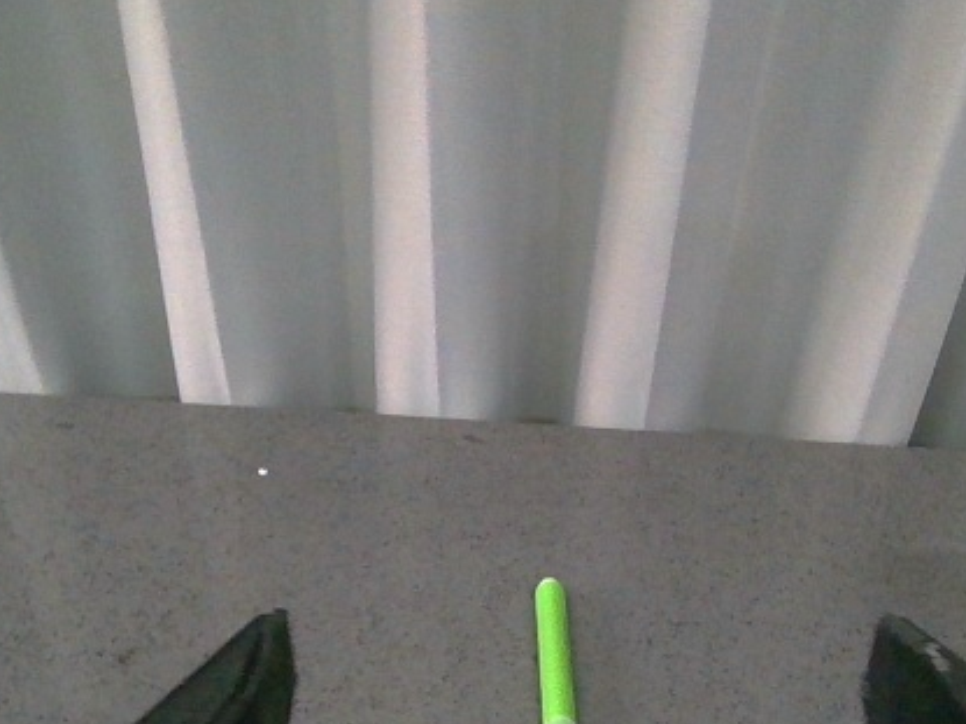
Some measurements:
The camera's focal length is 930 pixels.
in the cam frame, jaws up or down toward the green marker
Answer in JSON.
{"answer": "down"}
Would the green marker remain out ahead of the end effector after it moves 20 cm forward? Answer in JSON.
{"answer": true}
